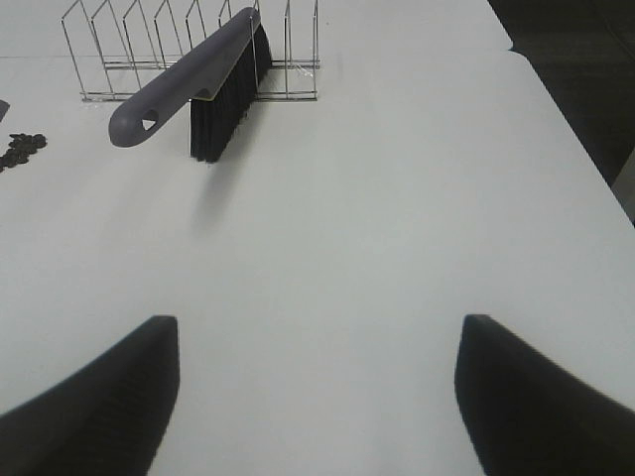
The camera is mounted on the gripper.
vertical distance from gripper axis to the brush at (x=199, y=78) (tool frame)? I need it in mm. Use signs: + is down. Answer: -30
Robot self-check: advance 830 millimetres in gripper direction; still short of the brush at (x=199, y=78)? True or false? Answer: false
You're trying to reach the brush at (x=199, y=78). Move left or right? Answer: left
